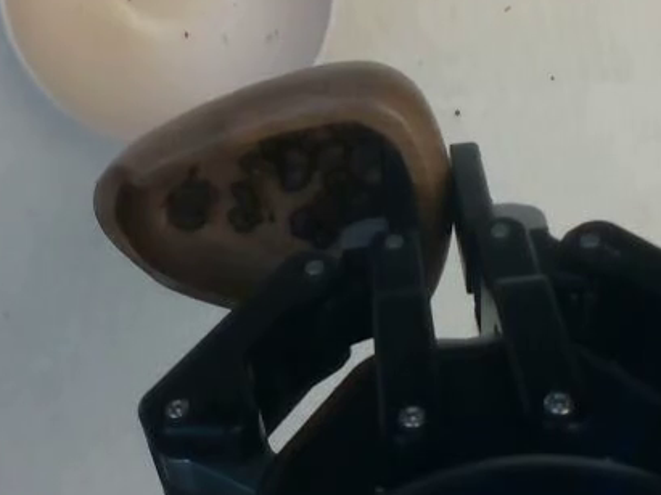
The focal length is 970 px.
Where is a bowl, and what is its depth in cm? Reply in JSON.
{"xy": [137, 23], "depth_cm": 40.6}
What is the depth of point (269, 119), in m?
0.201
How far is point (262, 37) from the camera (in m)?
0.406
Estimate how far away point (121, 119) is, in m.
0.391
